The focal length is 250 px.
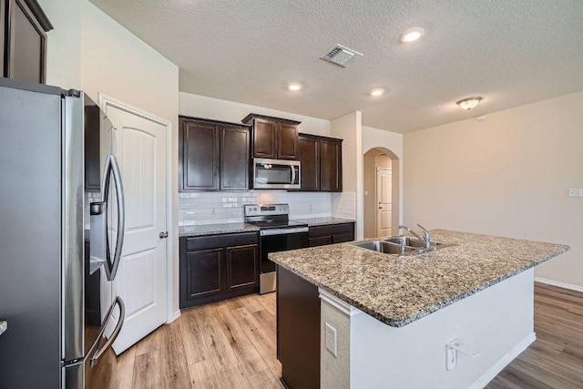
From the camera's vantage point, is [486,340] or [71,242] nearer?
[71,242]

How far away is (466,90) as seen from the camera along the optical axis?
124 inches

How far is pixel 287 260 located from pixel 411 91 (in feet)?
9.39

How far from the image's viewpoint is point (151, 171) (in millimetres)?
2285

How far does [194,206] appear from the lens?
3.35 metres

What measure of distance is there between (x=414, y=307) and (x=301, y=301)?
0.71 meters

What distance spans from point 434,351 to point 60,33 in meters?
2.95

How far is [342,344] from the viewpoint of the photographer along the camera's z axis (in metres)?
1.08

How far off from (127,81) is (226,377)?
2427 mm

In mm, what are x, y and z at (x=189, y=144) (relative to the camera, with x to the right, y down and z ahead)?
(-1232, -602, 2984)

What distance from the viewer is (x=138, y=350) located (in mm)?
2062

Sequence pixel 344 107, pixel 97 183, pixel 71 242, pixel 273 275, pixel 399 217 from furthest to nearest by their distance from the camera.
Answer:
pixel 399 217, pixel 344 107, pixel 273 275, pixel 97 183, pixel 71 242

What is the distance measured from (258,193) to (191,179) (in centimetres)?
108

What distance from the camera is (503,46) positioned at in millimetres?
2201

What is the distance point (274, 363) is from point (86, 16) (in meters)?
2.85

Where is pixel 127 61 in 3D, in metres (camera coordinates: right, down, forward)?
(-1.35, -1.10, 2.06)

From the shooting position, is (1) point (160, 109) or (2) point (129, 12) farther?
(1) point (160, 109)

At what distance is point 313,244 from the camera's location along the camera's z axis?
3678 mm

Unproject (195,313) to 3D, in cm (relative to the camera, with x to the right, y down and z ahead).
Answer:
(-104, 129, 269)

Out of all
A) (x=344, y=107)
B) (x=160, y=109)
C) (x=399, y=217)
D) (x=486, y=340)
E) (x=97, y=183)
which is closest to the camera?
(x=97, y=183)

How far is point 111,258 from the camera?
1.33 meters

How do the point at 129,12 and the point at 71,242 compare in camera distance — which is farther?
the point at 129,12

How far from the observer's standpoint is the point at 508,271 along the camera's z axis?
133 centimetres
